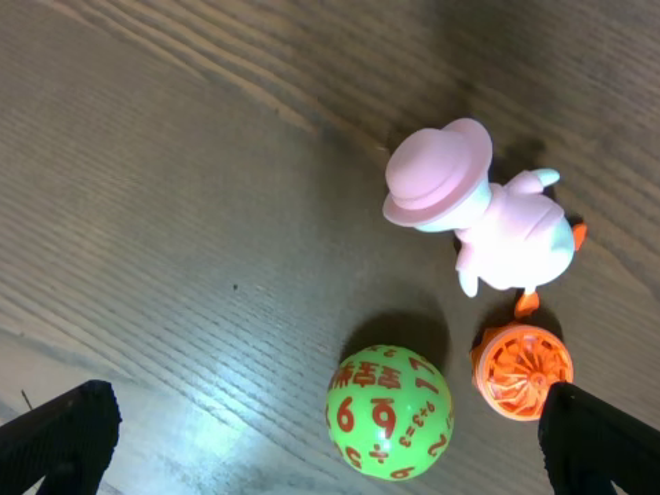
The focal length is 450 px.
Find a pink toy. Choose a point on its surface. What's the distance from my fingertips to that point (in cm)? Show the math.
Where the fingertips would meet: pixel (314, 405), depth ≈ 9.5 cm
Pink toy: pixel (520, 241), depth ≈ 22.2 cm
Ahead = object depth - fingertip depth = 22.2 - 9.5 = 12.7 cm
Right of the fingertips ≈ 10.1 cm
Down from the fingertips ≈ -3.7 cm
Total distance = √(ahead² + right² + down²) = √(12.7² + 10.1² + (-3.7)²) = 16.6 cm
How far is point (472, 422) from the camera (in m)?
0.267
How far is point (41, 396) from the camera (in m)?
0.273
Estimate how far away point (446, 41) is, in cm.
26.6
